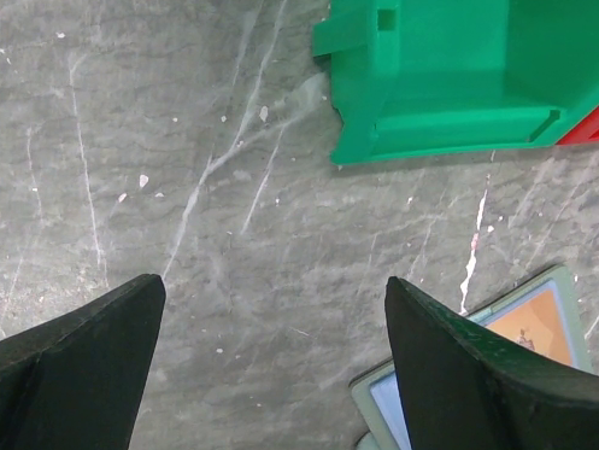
Tell me the distance between the surface at (183, 179) and the surface at (57, 374). No need to be exact.
Approximately 160 mm.
From this vantage point, how far off is the surface at (417, 192)? No need to be exact.
Approximately 268 mm.
Could you check if the surface at (522, 106) is closer to the camera than 100 mm?
No.
